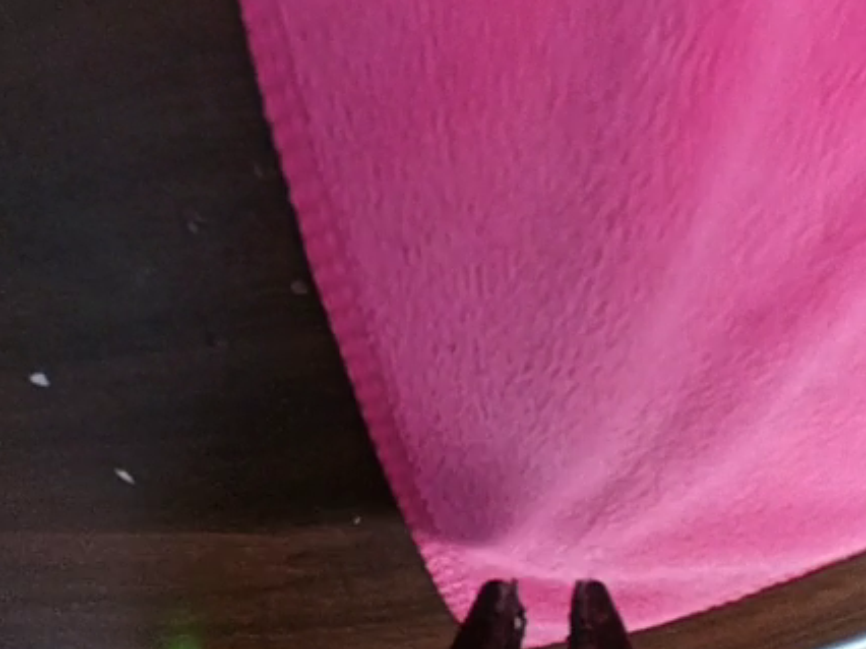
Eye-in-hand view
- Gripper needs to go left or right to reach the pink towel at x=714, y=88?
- Right
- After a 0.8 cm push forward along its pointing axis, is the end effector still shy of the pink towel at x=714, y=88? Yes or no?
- Yes
